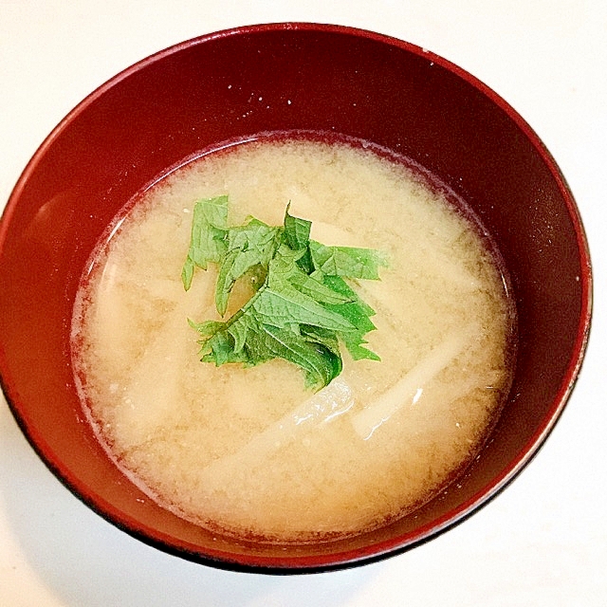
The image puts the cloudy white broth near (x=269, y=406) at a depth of 20.0 centimeters.
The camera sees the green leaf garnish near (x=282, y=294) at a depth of 19.7 centimeters.
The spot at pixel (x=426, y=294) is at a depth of 21.0 centimeters.
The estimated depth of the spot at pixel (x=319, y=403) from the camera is 20.0 centimeters.
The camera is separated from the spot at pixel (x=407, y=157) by 22.4 centimeters.
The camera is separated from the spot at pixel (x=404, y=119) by 21.4 centimeters.
